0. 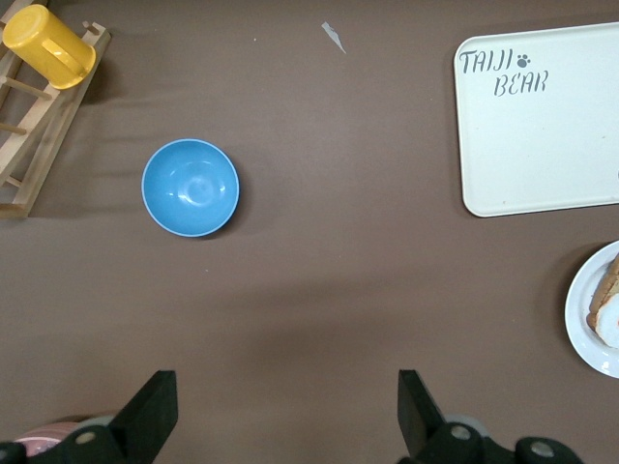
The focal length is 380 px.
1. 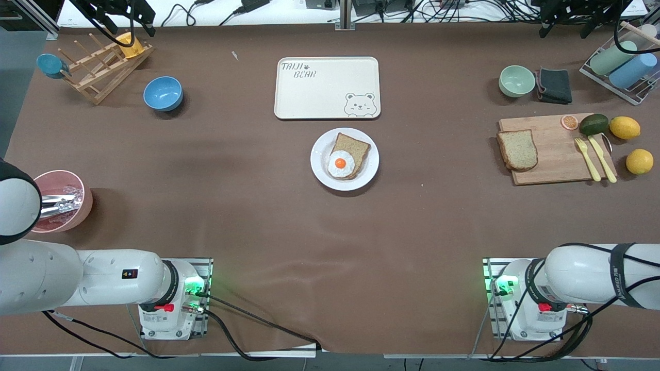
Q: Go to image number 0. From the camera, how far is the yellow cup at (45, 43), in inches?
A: 17
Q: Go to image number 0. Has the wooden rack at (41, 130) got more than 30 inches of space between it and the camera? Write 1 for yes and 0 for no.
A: 0
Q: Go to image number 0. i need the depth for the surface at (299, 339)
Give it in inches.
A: 23
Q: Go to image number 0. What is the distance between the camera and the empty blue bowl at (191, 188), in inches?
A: 22
